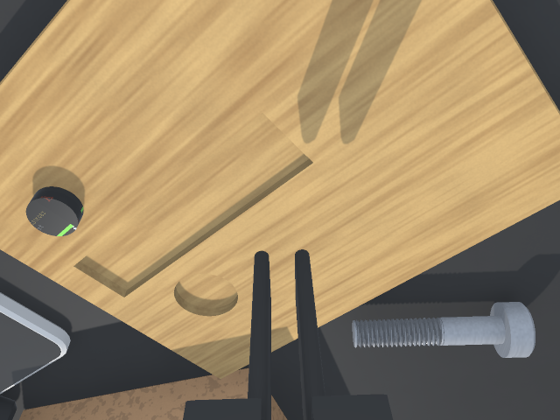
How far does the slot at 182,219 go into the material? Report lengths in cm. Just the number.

0.4

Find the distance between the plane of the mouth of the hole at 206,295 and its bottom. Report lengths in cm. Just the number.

0.4

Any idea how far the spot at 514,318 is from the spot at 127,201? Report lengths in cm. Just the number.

15.7

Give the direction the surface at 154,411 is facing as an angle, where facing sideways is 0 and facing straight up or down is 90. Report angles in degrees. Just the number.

0

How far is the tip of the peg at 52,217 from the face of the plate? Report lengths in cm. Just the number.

0.6

